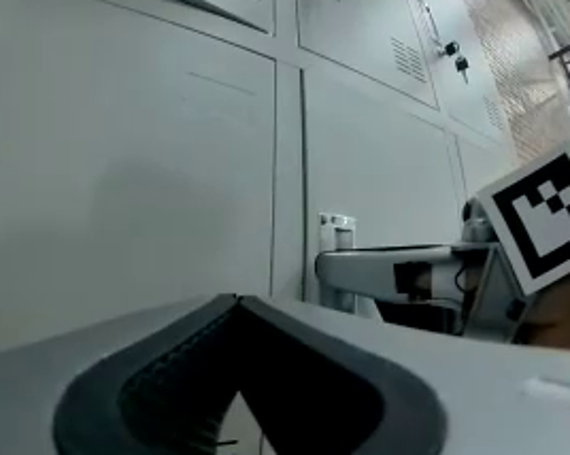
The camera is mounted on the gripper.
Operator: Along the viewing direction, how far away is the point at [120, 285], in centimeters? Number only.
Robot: 18.7
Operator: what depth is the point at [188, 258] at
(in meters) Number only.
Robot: 0.215
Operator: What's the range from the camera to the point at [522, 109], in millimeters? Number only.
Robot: 2081
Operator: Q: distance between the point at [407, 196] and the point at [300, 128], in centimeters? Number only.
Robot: 15.6
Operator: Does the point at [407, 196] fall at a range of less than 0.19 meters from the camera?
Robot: No
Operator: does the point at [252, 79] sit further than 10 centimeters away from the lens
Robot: Yes
